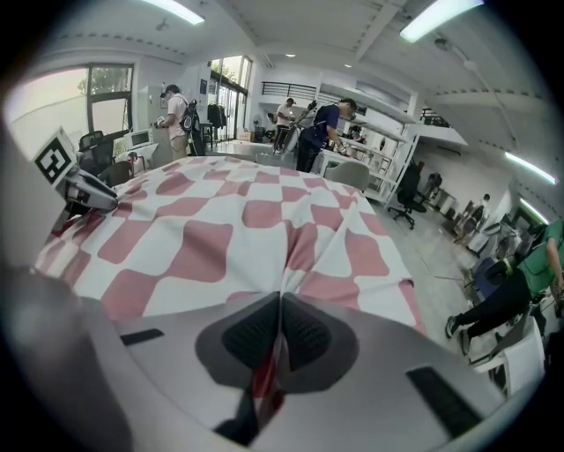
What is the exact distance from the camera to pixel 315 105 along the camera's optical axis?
126.2cm

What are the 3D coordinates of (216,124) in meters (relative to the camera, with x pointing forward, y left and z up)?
(3.484, 2.280, 3.418)

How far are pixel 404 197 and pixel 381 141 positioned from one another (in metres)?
3.873

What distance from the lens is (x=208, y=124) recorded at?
121.87 inches

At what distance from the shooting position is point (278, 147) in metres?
3.520

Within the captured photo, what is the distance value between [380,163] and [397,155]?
241.7 centimetres

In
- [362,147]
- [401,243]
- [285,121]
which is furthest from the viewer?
[285,121]

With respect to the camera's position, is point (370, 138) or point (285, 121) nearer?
point (285, 121)

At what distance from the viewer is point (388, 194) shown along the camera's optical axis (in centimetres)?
238.2

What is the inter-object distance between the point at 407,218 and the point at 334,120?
232.8 centimetres

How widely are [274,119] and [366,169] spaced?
11.660ft

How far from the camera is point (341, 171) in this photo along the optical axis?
114.2 cm

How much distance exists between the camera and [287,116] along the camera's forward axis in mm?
3033

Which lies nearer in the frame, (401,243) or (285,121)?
(401,243)

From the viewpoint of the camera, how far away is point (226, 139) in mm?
4918

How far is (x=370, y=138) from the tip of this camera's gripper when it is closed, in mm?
7199

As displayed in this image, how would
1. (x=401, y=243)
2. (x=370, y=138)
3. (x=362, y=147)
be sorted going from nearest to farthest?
1. (x=401, y=243)
2. (x=362, y=147)
3. (x=370, y=138)

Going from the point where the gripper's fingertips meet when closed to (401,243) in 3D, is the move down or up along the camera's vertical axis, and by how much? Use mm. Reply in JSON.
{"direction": "down", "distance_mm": 182}

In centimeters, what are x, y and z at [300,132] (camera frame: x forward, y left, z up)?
(148.1, -20.6, 120.9)

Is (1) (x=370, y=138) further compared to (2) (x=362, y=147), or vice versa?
(1) (x=370, y=138)

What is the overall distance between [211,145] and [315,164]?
3.756 meters

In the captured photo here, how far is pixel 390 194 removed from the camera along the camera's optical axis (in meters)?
2.256

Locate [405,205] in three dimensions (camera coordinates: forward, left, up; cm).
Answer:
(202.3, -233.6, 43.1)

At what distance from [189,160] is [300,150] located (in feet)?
5.118

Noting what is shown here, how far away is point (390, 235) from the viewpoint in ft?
5.642

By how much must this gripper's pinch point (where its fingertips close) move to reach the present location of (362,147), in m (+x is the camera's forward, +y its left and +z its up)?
(1.862, -1.398, 1.478)
